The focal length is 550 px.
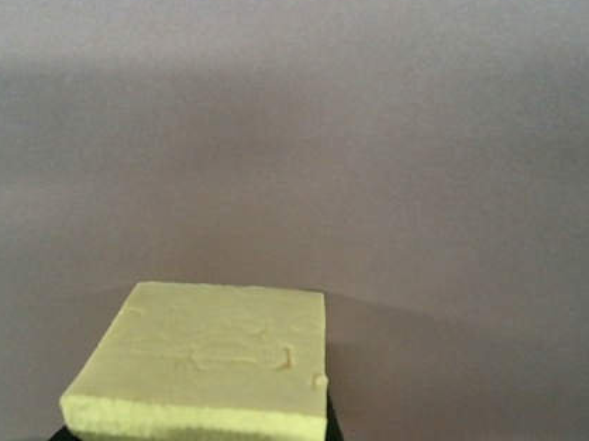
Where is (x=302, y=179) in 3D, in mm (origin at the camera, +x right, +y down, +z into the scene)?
(2, -11, 153)

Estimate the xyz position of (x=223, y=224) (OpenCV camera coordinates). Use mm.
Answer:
(-21, 1, 159)

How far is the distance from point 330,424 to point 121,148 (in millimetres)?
92

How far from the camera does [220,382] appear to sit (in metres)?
0.124

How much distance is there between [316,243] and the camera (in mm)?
160

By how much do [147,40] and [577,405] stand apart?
0.170 metres

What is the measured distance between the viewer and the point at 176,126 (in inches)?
5.81

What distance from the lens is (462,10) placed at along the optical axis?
5.34 inches

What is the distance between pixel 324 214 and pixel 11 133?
0.092 meters

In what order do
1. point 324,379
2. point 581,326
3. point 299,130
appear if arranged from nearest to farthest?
point 324,379 → point 299,130 → point 581,326

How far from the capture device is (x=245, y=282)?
0.546ft

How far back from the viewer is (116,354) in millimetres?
131

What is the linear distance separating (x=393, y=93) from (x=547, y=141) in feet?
0.137

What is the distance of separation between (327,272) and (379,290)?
0.017 m

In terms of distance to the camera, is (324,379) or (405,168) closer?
(324,379)

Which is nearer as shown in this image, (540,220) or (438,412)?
(540,220)

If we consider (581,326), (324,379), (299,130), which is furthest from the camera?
(581,326)

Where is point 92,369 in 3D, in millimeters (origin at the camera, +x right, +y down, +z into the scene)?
(-48, 35, 125)

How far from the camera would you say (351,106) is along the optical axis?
14.5cm

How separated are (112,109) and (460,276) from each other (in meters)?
0.110

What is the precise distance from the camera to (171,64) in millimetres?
141

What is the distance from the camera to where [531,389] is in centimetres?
17.8
